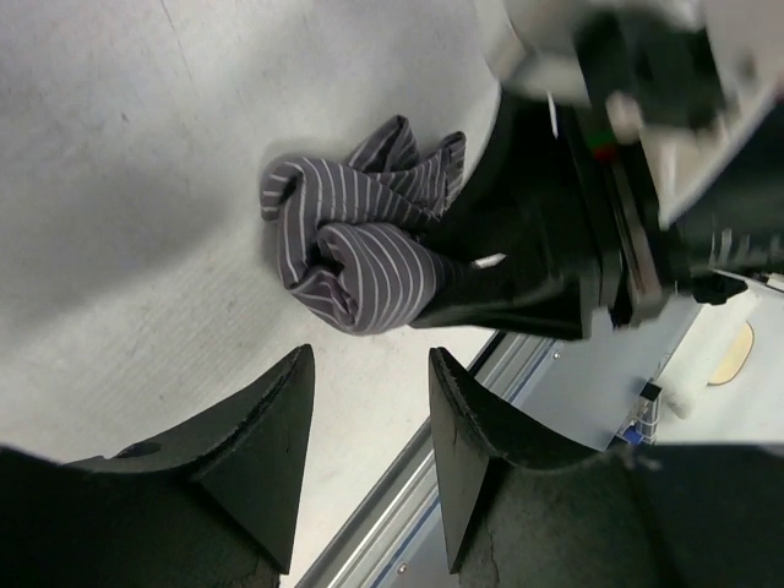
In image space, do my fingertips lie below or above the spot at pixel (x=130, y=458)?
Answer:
above
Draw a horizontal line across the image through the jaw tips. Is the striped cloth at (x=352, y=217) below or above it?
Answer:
above
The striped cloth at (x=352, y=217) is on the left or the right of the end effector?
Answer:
left
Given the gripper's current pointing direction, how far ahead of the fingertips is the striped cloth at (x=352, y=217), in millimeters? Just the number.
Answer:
71
